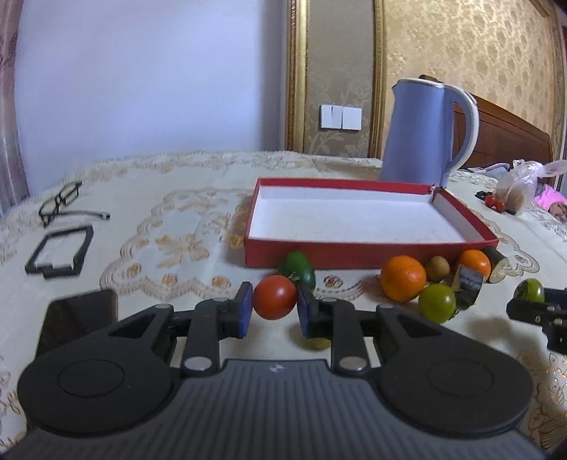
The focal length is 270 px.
<question>Do you have the red tomato in sight? Return a boolean.</question>
<answer>true</answer>
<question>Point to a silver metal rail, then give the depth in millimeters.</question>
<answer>not in view</answer>
<question>From where this photo was taken, how far away is the spot at pixel 71,273? Use millimeters.</question>
<answer>223</answer>
<question>Is the spot at pixel 257,114 more distant from the camera than 390 mm? Return a boolean.</question>
<answer>true</answer>
<question>At which pixel can you see the red box, and how far away, in millimeters?</question>
<answer>319,256, 248 mm</answer>
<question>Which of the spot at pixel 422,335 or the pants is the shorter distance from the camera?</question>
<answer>no pants in this image</answer>
